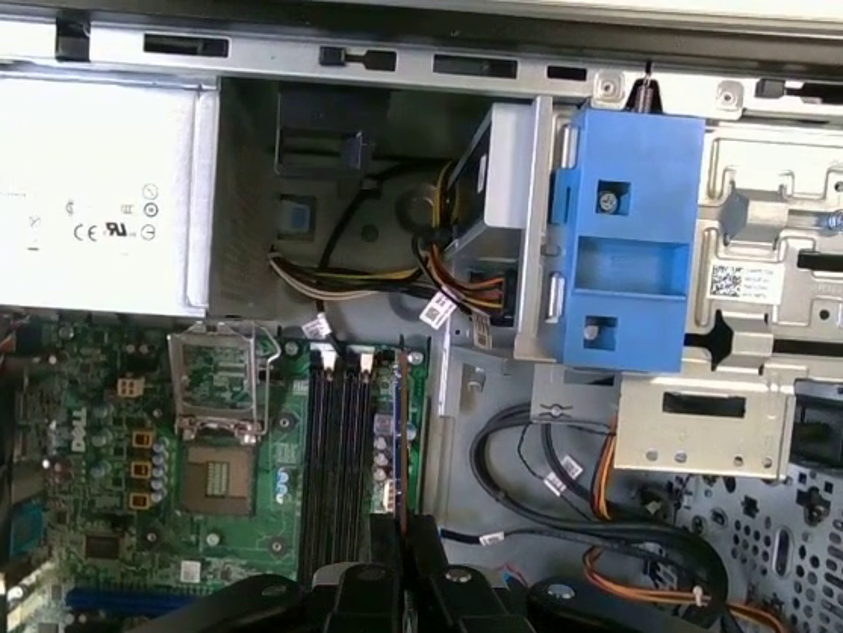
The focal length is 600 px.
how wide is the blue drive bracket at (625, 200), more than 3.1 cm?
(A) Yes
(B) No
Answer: (A) Yes
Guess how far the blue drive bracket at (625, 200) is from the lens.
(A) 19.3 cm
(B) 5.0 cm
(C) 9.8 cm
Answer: (A) 19.3 cm
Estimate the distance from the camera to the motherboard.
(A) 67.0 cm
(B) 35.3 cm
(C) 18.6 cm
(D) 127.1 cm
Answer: (B) 35.3 cm
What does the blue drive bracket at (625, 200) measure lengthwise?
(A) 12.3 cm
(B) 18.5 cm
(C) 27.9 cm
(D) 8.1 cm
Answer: (D) 8.1 cm
